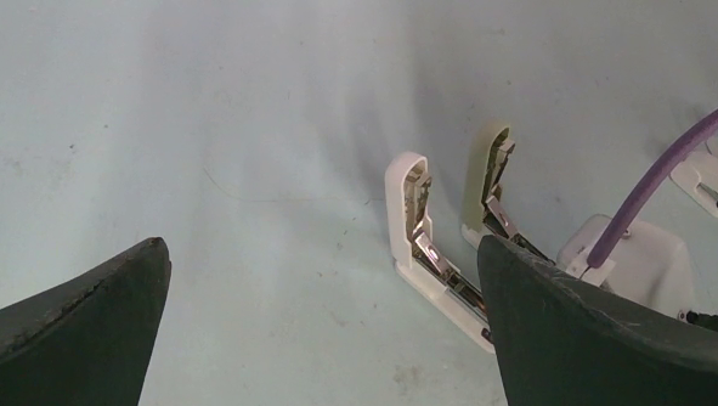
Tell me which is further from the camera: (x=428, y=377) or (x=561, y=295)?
(x=428, y=377)

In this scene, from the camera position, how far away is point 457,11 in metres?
0.573

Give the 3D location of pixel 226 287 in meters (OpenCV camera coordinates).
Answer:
(-0.100, 0.063, 0.389)

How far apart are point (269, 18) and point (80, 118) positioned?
0.205 m

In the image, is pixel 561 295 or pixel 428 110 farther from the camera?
pixel 428 110

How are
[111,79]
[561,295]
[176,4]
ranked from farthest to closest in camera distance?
[176,4], [111,79], [561,295]

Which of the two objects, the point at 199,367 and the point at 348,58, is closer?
the point at 199,367

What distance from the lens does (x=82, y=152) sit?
0.411m

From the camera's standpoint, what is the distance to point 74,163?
0.406 metres

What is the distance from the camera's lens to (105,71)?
44.9 centimetres

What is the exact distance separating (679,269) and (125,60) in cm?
44.9

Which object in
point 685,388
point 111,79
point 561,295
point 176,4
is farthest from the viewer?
point 176,4

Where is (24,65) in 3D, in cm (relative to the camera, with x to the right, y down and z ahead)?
(-29.4, -12.1, 43.6)

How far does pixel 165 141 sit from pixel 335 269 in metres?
0.179

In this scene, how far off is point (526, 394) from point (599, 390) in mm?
32

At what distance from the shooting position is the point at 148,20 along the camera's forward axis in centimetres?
48.5

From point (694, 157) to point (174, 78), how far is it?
492mm

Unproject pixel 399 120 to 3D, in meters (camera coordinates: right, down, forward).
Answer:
(0.037, -0.077, 0.489)

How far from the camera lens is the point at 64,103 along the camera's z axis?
42.7cm

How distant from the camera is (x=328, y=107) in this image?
0.480 meters

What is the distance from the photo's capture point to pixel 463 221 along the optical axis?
438 millimetres

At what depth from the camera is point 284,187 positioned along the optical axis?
0.434 m

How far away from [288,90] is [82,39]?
195mm
